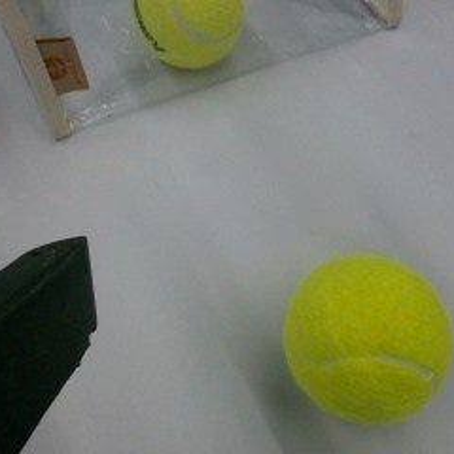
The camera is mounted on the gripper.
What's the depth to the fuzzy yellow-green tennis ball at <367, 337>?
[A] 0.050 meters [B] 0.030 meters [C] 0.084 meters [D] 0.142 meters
D
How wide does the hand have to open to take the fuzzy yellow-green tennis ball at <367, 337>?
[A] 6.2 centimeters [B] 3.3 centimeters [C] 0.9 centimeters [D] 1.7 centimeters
A
